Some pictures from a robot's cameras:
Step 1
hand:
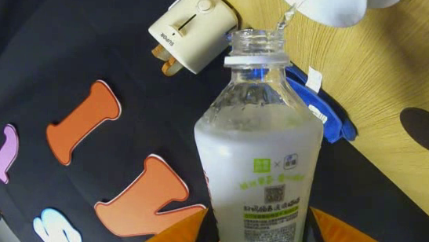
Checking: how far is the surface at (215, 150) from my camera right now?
97 mm
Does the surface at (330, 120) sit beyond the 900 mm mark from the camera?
no
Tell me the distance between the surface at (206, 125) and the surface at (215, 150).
13 mm
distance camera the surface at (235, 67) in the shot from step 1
101 mm
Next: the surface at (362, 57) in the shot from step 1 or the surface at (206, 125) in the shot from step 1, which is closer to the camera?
the surface at (206, 125) in the shot from step 1
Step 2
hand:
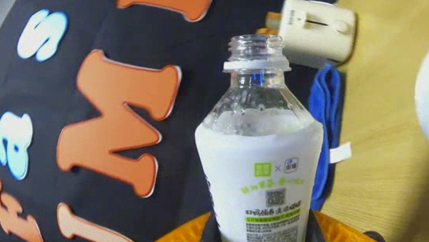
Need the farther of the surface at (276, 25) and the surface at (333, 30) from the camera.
the surface at (276, 25)
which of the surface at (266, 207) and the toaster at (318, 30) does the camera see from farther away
the toaster at (318, 30)
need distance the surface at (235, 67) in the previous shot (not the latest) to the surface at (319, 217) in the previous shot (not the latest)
98 mm
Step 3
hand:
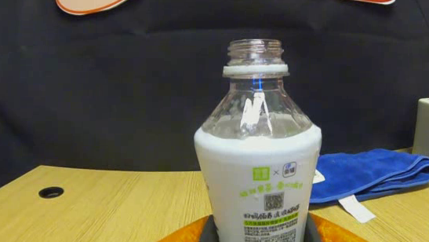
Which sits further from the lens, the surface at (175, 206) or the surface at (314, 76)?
the surface at (314, 76)
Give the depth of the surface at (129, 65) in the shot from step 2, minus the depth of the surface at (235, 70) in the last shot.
538 mm
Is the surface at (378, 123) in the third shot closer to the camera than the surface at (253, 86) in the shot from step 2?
no
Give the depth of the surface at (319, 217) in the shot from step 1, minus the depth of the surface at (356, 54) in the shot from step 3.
-299 mm
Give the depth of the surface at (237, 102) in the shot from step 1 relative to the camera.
102 mm
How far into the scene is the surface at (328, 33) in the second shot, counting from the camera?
422 mm
